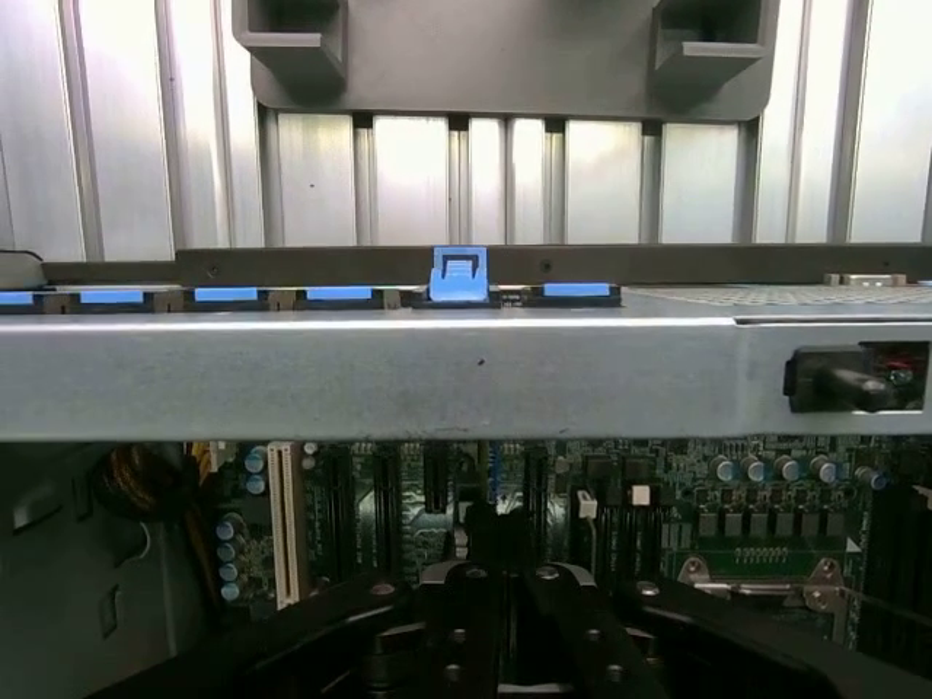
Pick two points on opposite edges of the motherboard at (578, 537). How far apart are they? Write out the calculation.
True size ≈ 27.3 cm
Edge pixels: (215, 532), (867, 541)
Size in pixels = √((867 - 215)² + (541 - 532)²) = 652 px
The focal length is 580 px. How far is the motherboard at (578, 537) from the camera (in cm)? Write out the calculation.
Distance = focal length · true size / size in pixels = 580 · 27.3 / 652 = 24.3 cm
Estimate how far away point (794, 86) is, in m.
0.231
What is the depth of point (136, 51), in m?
0.232
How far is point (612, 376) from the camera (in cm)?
7.8
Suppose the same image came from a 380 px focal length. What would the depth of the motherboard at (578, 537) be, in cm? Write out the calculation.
Distance = focal length · true size / size in pixels = 380 · 27.3 / 652 = 15.9 cm
